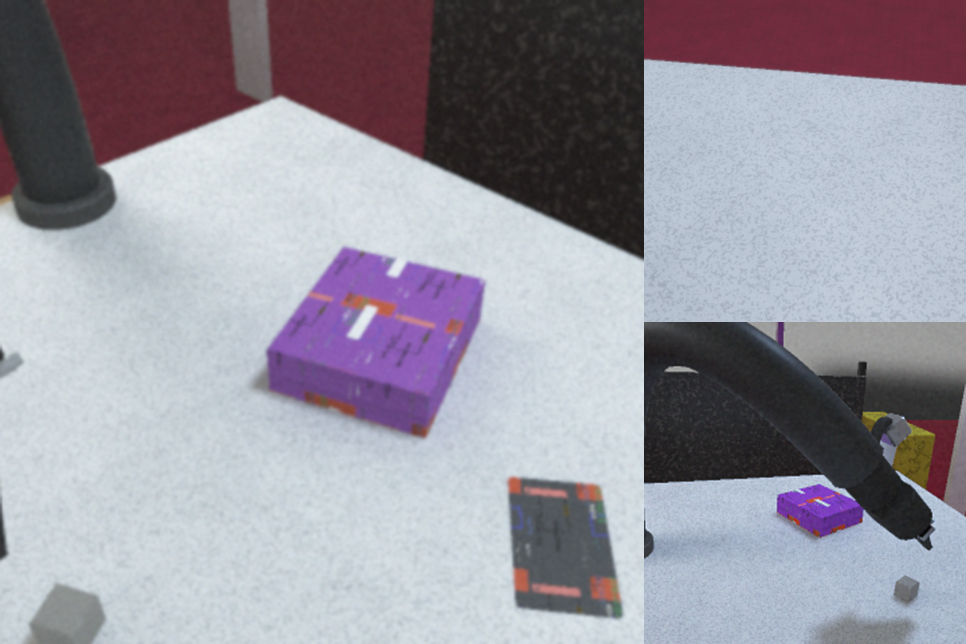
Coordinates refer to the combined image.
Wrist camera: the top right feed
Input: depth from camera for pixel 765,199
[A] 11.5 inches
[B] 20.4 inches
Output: A
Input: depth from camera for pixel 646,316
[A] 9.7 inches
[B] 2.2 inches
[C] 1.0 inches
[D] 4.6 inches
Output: A
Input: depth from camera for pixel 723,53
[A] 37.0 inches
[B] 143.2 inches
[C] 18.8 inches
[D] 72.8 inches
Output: D
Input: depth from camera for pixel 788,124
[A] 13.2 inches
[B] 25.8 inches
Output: A
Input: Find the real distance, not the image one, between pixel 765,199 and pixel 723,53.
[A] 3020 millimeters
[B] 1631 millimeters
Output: B
